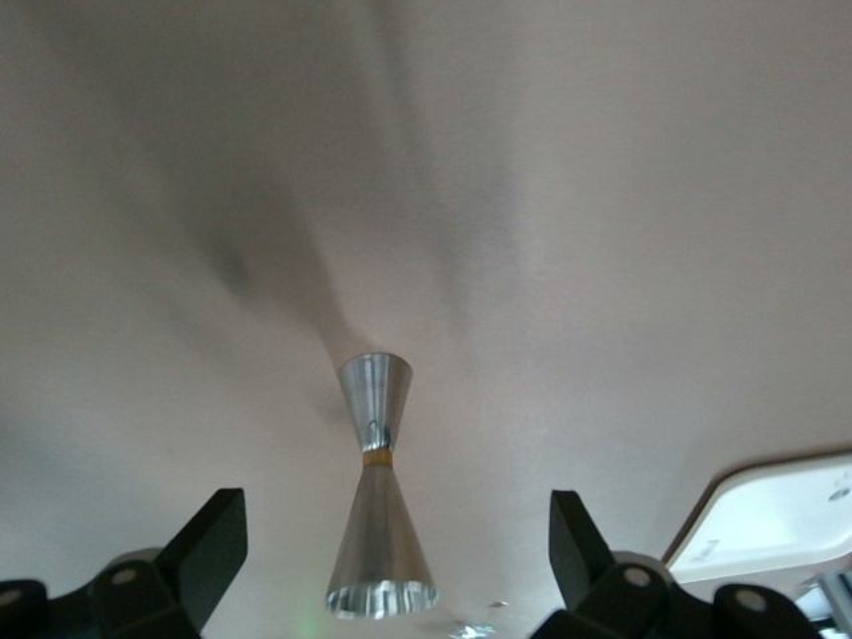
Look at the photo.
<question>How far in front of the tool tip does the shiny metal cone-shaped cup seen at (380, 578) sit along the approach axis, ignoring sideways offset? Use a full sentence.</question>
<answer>Along the tool axis, the shiny metal cone-shaped cup seen at (380, 578) sits beyond the tool tip by 2.9cm.</answer>
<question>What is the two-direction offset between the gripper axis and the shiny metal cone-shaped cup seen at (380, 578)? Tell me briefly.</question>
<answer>It's 0.9cm left and 3.8cm down in the gripper's frame.</answer>
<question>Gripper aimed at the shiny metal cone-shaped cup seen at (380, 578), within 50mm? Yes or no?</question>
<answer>yes</answer>
